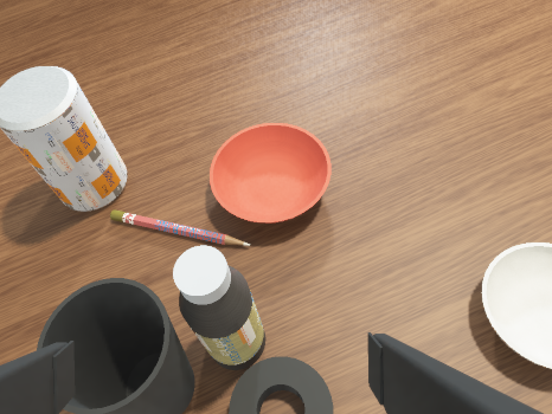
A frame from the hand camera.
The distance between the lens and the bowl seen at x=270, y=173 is 18.1 in.
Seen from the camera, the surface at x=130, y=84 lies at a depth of 21.4 in.
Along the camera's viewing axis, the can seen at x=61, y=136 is 14.8 in out.
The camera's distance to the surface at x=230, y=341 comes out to 12.6 in.
